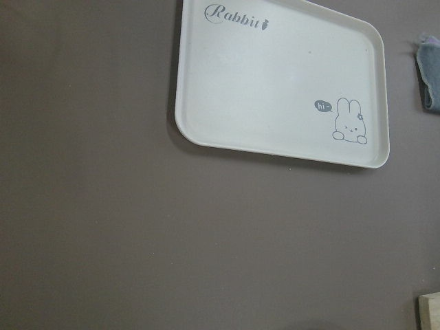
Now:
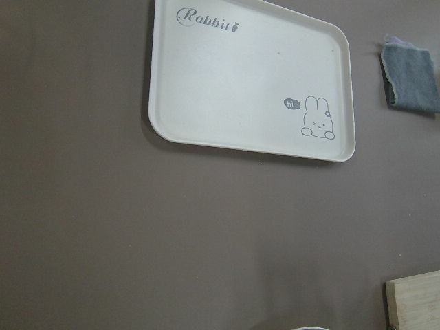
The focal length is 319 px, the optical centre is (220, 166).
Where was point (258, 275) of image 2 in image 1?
[285, 287]
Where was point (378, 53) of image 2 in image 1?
[413, 53]
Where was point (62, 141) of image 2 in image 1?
[86, 143]
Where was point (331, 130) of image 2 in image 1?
[364, 135]
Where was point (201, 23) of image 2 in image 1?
[230, 20]
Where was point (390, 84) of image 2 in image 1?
[426, 86]
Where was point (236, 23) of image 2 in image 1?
[266, 21]
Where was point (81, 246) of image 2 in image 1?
[104, 253]
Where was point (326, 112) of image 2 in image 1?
[359, 115]
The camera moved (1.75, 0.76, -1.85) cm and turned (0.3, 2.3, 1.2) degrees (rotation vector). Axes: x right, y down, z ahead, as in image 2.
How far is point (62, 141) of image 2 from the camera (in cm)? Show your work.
In image 1: (86, 143)
Lens distortion: small
Without the rotation = (86, 143) rotated by (-0.3, -2.3, -1.2) degrees = (70, 147)
Parallax in x = 70 - 62 = 8 px, too small to triangulate
Depth by eye ≈ 33.2 cm
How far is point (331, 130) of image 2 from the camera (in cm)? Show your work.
In image 1: (364, 135)
Lens distortion: small
Without the rotation = (364, 135) rotated by (-0.3, -2.3, -1.2) degrees = (348, 134)
Parallax in x = 348 - 331 = 17 px
Pixels from centre = 348 - 220 = 128 px
Depth = (focal length × move right - pixels from centre × move ahead) / parallax = (319 × 1.75 - 128 × (-1.85)) / 17 = (558.25 - (-236.8)) / 17 = 795.05 / 17 = 46.8 cm
